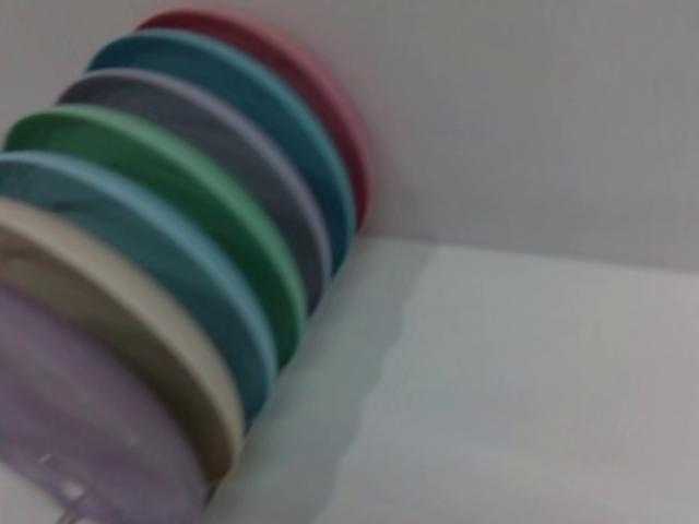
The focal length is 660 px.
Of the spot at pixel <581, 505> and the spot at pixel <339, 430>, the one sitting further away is the spot at pixel <339, 430>.
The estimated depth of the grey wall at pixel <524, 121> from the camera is 35.6 cm.
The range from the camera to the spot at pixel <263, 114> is 32.0 cm.
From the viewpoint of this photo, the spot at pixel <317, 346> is 42.3 cm away.
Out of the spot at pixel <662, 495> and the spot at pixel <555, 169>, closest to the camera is the spot at pixel <662, 495>.
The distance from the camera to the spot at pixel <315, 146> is 33.2 cm.
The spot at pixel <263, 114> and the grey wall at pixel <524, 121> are 14.0 cm apart.
